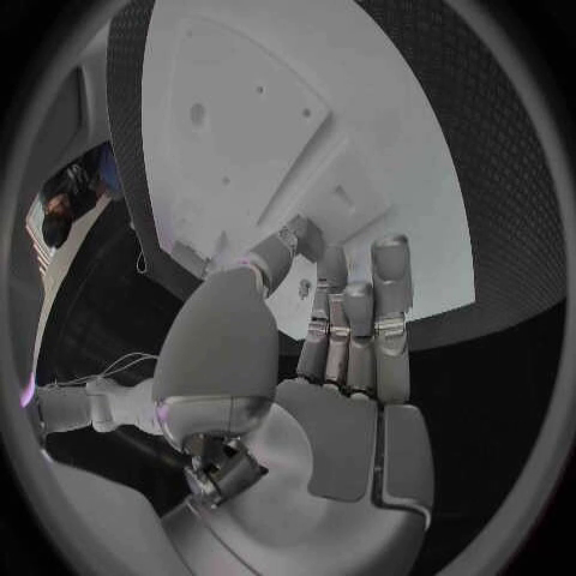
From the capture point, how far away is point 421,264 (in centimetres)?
12.7

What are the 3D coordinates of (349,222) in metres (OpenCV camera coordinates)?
(0.047, -0.042, 0.119)

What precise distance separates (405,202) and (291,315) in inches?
9.08

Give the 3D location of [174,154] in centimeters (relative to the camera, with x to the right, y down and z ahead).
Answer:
(-11.3, -10.6, 11.3)

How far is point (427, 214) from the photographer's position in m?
0.09

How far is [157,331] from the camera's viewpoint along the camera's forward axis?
23.54 inches

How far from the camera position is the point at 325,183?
4.02 inches

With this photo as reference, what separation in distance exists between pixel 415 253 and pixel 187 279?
456mm

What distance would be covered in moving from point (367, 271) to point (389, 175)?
86 mm

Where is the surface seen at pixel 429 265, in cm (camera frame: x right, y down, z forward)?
(13.7, -1.8, 12.3)

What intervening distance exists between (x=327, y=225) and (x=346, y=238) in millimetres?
20

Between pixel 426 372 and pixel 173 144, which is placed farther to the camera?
pixel 426 372

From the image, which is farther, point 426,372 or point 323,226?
point 426,372

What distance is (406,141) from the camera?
69 mm

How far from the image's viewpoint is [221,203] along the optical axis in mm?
146

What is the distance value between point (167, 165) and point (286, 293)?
0.665 ft

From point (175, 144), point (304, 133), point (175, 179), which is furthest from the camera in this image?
point (175, 179)

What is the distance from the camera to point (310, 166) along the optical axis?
104 mm

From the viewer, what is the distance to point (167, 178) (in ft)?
0.46

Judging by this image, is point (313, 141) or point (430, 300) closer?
point (313, 141)

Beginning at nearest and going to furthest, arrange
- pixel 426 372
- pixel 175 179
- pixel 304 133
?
pixel 304 133
pixel 175 179
pixel 426 372

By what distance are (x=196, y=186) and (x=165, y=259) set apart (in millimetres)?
303

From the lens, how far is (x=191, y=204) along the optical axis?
15.8 centimetres
